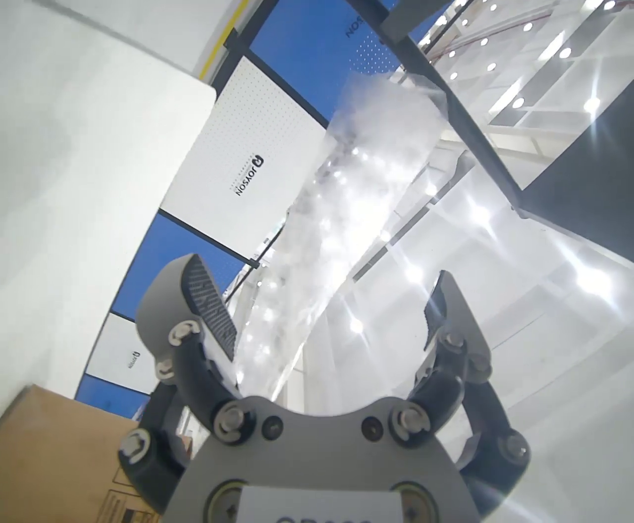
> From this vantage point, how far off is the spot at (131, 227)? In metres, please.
0.24 meters.
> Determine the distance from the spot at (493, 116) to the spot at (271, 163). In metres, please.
4.77 meters.
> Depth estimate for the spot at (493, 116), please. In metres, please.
4.32 meters.
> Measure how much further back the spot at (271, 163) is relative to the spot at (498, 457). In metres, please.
1.97 meters.
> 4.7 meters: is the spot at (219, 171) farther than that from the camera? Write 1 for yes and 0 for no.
0
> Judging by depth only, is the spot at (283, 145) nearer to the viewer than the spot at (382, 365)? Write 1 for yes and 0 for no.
1
